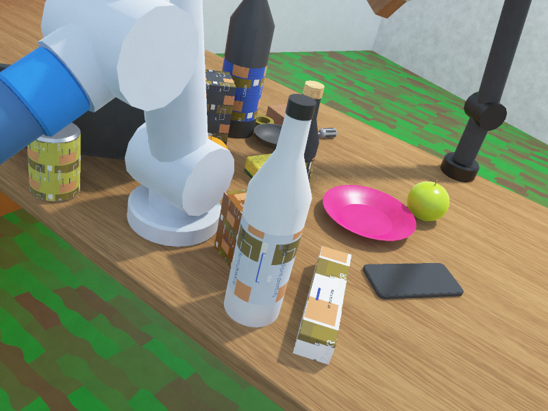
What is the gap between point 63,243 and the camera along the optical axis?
1940 millimetres

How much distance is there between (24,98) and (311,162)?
18.78 inches

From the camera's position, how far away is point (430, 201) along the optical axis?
3.149 ft

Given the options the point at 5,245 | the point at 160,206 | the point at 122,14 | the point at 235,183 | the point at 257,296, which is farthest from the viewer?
the point at 5,245

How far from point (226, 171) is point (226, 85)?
0.267 metres

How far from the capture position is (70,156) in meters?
0.795

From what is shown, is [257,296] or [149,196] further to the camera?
[149,196]

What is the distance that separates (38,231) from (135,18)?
167.2cm

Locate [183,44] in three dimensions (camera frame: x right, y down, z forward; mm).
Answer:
(-93, -165, 553)

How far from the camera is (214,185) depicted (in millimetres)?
784

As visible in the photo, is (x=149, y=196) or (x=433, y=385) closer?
(x=433, y=385)

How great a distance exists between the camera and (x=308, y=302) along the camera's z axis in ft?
2.294

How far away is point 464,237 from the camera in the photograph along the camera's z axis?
98.5 centimetres

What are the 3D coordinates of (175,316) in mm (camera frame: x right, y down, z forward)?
(-129, 145, 699)

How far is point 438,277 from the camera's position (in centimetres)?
85.1

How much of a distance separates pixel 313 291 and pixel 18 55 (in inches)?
37.97

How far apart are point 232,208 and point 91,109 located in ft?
0.830

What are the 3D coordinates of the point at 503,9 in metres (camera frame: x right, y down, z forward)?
(0.429, -0.366, 1.003)

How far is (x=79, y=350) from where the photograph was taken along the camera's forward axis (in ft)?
5.159

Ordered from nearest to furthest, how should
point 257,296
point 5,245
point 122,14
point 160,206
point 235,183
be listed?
point 122,14, point 257,296, point 160,206, point 235,183, point 5,245

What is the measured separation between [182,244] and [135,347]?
0.951 m

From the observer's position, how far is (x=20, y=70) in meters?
0.497
